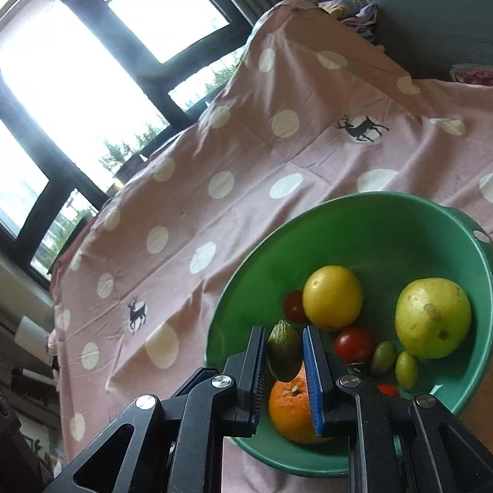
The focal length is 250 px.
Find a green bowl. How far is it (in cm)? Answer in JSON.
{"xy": [393, 238], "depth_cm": 20.1}
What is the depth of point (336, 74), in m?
0.41
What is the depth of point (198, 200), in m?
0.55
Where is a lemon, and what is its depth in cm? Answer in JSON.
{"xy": [332, 296], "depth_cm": 19.3}
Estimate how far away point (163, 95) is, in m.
0.91
